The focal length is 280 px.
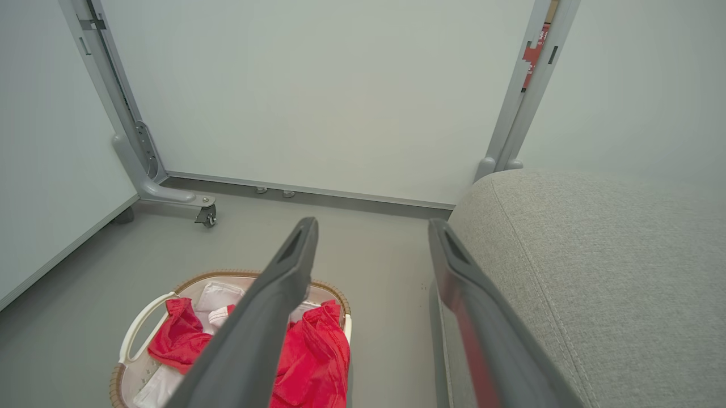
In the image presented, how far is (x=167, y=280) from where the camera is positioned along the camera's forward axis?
0.65 metres

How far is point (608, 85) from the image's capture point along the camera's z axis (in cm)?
57.7

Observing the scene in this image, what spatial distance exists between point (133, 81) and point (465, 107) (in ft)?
2.85

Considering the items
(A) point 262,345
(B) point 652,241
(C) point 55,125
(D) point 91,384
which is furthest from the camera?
(C) point 55,125

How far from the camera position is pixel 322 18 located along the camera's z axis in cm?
58.5

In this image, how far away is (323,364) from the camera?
0.38m

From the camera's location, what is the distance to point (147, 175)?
0.83 meters

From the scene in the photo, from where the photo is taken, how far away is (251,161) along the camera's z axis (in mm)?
818

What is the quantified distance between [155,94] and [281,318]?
93.3cm

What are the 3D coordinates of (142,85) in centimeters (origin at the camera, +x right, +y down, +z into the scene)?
(-59.8, -37.5, 72.4)

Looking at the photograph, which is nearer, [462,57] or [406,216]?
[462,57]

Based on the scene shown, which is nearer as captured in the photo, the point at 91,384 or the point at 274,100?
the point at 91,384

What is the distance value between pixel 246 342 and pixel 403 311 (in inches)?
23.10

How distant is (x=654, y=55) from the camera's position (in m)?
0.53

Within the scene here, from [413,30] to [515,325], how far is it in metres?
0.67

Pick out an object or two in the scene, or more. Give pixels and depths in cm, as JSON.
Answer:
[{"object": "clothing", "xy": [317, 351], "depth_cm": 39.1}]

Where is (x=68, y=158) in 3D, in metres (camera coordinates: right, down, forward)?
(-0.649, -0.145, 0.578)

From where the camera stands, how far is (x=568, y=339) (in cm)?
22.3
